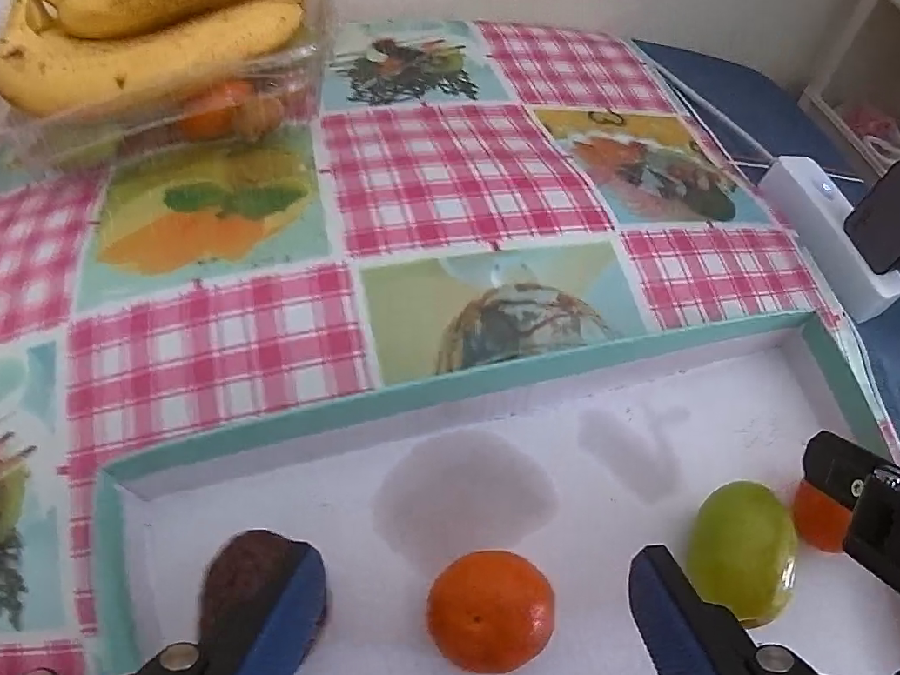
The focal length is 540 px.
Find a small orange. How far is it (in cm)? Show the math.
Pixel: (488, 605)
Opposite edges: (426, 611), (554, 611)
Apparent span = 554 - 426 = 128 px
Physical span ≈ 3.5 cm
Depth = focal length × physical span / apparent span = 540 × 3.5 / 128 = 14.8 cm
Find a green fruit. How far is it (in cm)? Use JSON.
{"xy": [740, 565], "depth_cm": 14.5}
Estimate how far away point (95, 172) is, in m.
0.218
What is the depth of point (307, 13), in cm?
21.5
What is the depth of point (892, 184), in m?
0.210
